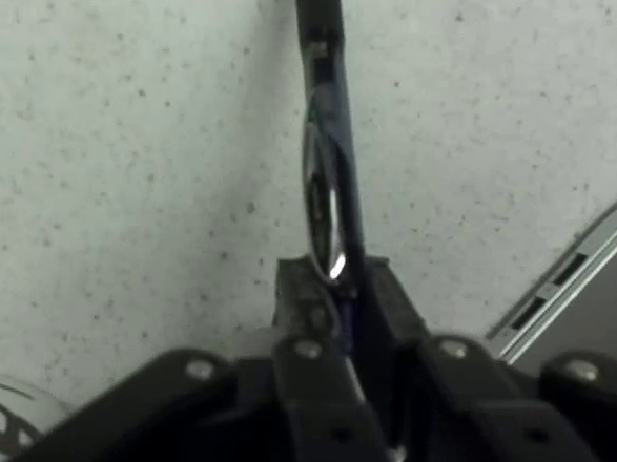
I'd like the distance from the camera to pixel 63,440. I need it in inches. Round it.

approximately 4 inches

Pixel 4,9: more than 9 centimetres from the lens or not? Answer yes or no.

yes

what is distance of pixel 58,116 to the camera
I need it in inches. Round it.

approximately 8 inches

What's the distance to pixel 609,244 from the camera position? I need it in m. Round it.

approximately 0.25 metres

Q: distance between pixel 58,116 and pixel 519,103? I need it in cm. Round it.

approximately 14 centimetres

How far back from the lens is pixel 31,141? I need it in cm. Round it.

approximately 21 centimetres

